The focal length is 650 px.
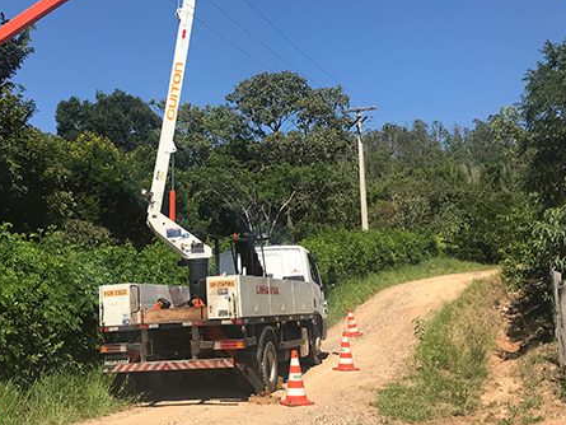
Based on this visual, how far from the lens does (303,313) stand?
1291cm

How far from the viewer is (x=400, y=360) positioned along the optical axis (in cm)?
1298

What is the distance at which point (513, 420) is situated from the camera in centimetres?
800

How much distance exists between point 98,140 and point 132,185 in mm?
3727

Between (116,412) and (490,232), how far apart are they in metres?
31.0

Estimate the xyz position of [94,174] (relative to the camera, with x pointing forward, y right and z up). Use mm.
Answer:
(34865, -10301, 2052)

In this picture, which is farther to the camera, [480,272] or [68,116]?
[68,116]

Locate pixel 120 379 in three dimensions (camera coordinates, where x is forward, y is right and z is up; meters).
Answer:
(10.25, -2.59, -2.66)

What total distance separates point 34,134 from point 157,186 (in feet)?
31.5

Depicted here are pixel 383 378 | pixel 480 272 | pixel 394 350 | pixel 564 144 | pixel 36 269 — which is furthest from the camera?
pixel 480 272

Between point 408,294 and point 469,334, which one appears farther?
point 408,294

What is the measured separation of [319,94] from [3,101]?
4094 cm

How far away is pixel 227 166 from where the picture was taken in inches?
1528

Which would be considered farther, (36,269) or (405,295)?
(405,295)

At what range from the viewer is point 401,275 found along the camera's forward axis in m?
30.8

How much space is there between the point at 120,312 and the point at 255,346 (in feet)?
6.79

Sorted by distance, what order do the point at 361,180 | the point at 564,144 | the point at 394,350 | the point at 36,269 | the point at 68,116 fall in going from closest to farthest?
the point at 36,269
the point at 394,350
the point at 564,144
the point at 361,180
the point at 68,116

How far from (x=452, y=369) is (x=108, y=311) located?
5.74 m

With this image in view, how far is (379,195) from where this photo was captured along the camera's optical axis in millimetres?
55718

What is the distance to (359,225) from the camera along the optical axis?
44.0 metres

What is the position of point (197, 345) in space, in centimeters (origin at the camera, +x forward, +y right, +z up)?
(933, -123, -191)

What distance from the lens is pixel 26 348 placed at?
9.04 metres

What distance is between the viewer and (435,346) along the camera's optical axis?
481 inches
